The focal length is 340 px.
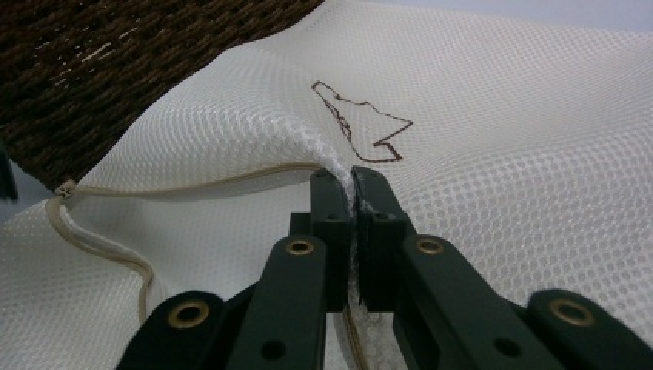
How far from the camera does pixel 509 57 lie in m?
0.243

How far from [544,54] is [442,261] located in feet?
0.789

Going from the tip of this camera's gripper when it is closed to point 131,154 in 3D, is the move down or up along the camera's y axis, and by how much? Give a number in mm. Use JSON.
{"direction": "up", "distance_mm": 21}

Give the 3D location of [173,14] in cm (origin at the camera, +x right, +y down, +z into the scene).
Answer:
(-10.7, -12.0, 23.3)

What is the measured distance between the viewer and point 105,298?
160 mm

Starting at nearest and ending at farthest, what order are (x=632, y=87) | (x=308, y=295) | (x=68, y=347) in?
(x=308, y=295) → (x=68, y=347) → (x=632, y=87)

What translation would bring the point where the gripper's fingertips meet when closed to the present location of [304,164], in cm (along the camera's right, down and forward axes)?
(-1.6, -1.5, 0.0)

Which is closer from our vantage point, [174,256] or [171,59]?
[174,256]

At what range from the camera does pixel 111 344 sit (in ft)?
0.476

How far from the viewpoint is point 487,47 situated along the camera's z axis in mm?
253

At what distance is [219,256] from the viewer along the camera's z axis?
156mm

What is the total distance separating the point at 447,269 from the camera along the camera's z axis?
0.065 metres

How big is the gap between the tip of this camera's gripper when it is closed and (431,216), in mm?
28

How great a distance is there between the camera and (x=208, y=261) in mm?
159

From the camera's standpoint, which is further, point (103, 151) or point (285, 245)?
point (103, 151)

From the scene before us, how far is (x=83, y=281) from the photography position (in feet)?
0.528

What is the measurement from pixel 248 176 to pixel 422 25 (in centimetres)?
23.5

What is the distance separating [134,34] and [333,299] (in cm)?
22.8

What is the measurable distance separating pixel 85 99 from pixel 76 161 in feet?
0.137

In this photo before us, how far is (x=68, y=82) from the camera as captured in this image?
20.3cm

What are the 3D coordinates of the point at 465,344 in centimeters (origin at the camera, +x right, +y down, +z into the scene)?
(2.1, 2.3, 4.9)

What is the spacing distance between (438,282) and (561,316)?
2.1 centimetres

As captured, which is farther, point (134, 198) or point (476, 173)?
point (134, 198)

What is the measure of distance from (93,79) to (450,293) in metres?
0.246

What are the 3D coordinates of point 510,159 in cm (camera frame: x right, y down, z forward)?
(6.9, -1.0, 12.4)

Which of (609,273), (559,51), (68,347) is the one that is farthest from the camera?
(559,51)

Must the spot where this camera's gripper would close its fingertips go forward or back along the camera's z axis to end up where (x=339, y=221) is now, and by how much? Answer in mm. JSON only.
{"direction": "back", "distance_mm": 34}
